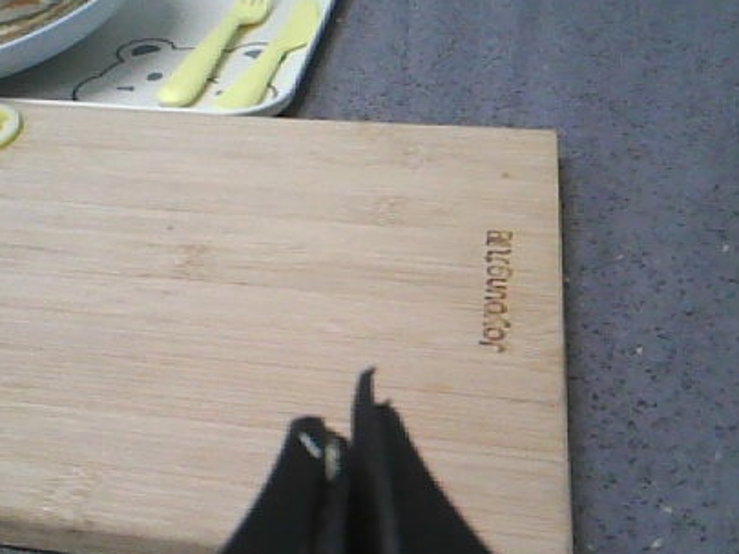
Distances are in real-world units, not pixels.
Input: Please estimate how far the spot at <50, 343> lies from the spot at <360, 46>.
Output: 0.303 metres.
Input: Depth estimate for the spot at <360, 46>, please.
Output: 0.545 metres.
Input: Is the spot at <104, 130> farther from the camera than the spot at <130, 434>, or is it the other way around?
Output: The spot at <104, 130>.
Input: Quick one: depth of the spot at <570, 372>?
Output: 0.324 metres.
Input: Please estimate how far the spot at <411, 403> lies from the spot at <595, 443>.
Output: 0.062 metres.
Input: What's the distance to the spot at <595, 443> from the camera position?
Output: 0.299 metres.
